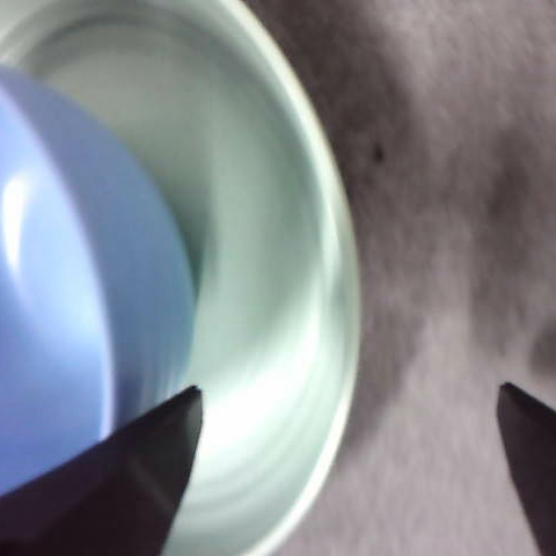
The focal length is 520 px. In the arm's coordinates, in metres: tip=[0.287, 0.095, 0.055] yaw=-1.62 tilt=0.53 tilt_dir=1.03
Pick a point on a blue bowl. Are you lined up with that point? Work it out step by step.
Blue bowl: at (63, 333)
Going straight down, the gripper lands at: (397, 369)
Gap right in the picture ≈ -0.107 m
Gap up in the picture ≈ 0.003 m
Picture right, in the arm's axes = (cos(yaw), sin(yaw)) = (cos(-1.62), sin(-1.62)) = (-0.049, -0.999)
Picture up, in the arm's axes = (-sin(yaw), cos(yaw)) = (0.999, -0.049)
Move = gap right × picture right + gap up × picture up = -0.107 × (-0.049, -0.999) + 0.003 × (0.999, -0.049) = (0.008, 0.107) m
Goal = tip + move = (0.287, 0.095) + (0.008, 0.107) = (0.295, 0.202) m
Distance to move = √(0.008² + 0.107²) = 0.107 m
Lined up (within 0.02 m)? 0.107 ≥ 0.02, so no
